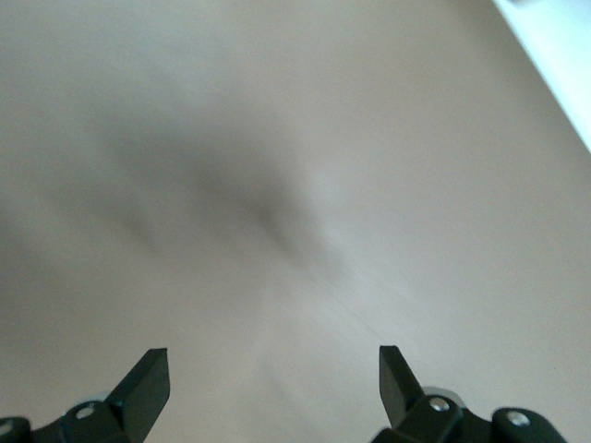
Query: Is the spot at <450, 165> less than 65 cm away from where the picture was taken?
Result: yes
Query: What is the direct line distance between the spot at <106, 305> and the spot at <275, 37>? A rough figure will do.
Result: About 23 cm.
Query: Tell me the distance from the camera to the spot at <275, 37>. A rough figure will do.
Result: It's 25 cm away.
Query: Please give distance of the spot at <450, 165> from the spot at <522, 226>. A rough figure will do.
Result: It's about 7 cm.
Query: Report the depth value at the spot at <522, 226>. A rough figure will do.
Result: The camera is 27 cm from the spot at <522, 226>.
Query: Work out how far the spot at <113, 312> is from the spot at <472, 176>. A rough figure will do.
Result: Roughly 28 cm in a straight line.
Query: At what distance from the camera does the spot at <113, 312> appear? A rough figure will do.
Result: I'd say 26 cm.
Query: Estimate how far from the lens the spot at <106, 305> is. A rough figure will do.
Result: 26 cm or so.
